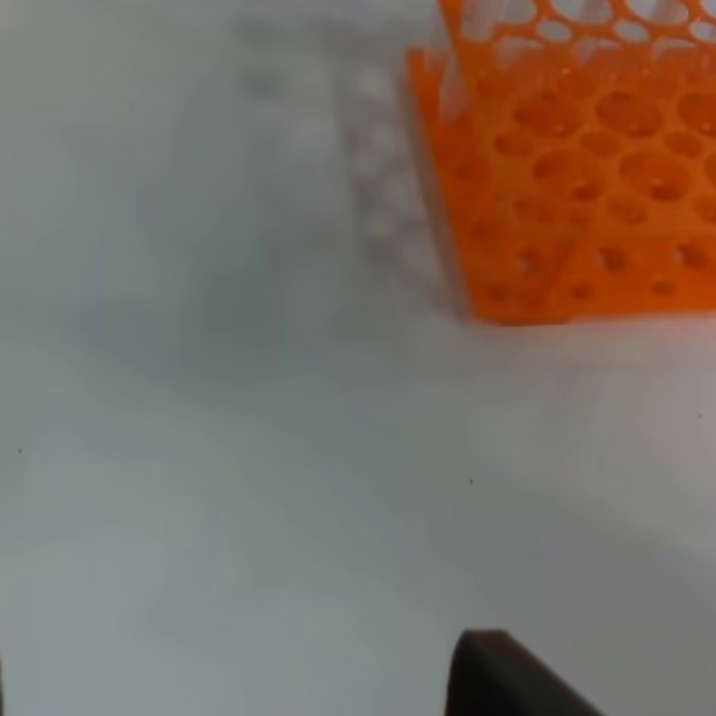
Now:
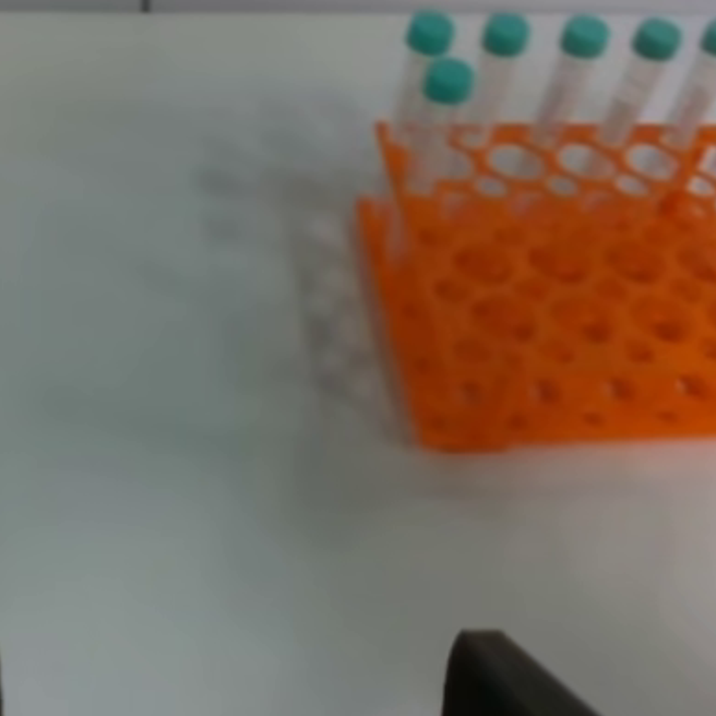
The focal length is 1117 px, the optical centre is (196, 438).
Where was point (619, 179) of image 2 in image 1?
[692, 26]
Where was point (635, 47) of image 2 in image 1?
out of view
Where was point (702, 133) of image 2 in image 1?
out of view
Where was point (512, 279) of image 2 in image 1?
[577, 134]
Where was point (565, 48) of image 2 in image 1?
out of view
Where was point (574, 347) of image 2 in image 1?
[644, 208]
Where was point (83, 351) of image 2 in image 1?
[115, 218]
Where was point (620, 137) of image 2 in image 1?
out of view
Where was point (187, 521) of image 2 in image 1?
[227, 398]
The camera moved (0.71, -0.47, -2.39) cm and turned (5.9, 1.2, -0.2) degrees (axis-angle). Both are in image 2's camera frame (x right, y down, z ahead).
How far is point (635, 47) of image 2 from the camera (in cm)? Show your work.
Same point in image 1: out of view, so can't triangulate
Estimated depth: about 52.4 cm
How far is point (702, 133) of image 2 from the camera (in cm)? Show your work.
Same point in image 1: out of view, so can't triangulate
Estimated depth: about 58.2 cm
